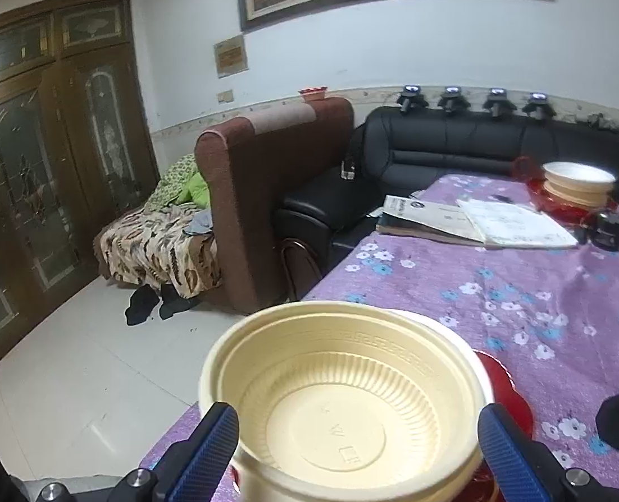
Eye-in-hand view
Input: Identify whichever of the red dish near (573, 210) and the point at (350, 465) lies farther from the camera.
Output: the red dish near (573, 210)
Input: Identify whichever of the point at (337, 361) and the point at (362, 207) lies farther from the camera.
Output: the point at (362, 207)
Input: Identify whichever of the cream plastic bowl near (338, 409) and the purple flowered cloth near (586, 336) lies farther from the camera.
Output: the purple flowered cloth
